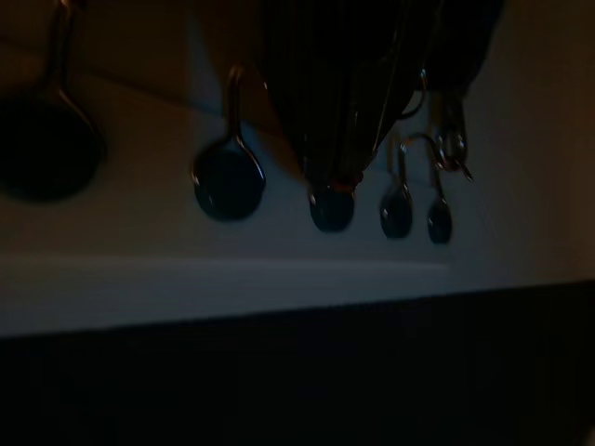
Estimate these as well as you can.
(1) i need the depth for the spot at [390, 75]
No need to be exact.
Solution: 7cm
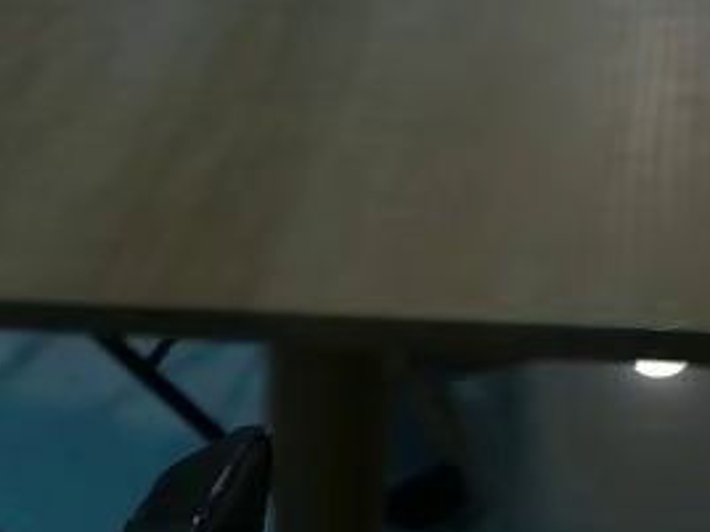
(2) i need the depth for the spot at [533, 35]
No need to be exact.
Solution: 26cm
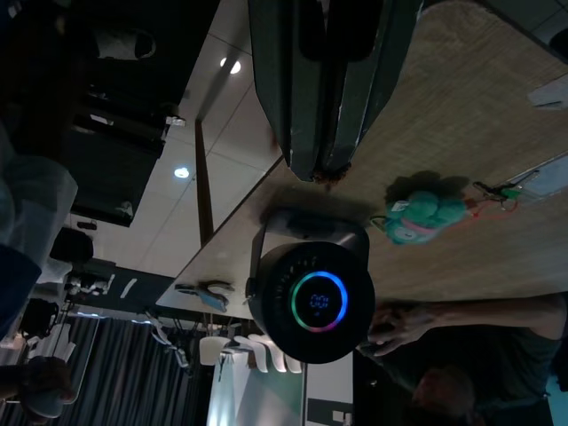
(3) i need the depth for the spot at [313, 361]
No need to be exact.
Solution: 36cm
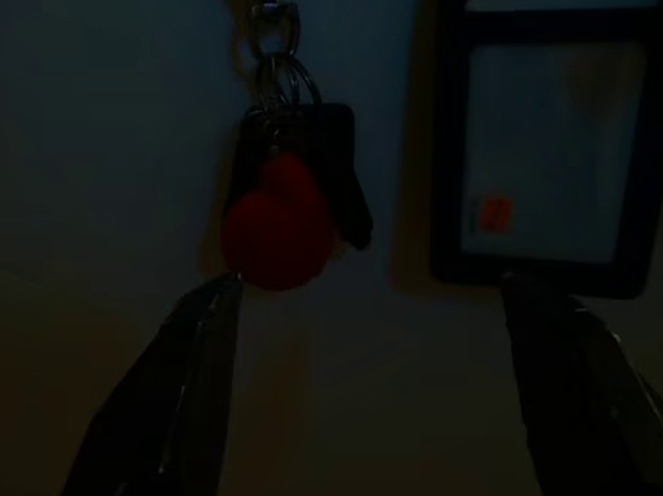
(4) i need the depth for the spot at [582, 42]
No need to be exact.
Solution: 13cm
